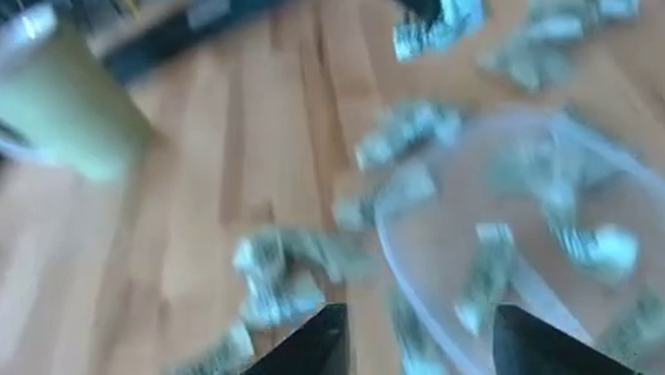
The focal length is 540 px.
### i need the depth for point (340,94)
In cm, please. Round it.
The depth is 40 cm.

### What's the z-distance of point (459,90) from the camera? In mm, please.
About 338 mm.

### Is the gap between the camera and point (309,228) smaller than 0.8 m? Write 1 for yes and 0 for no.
1

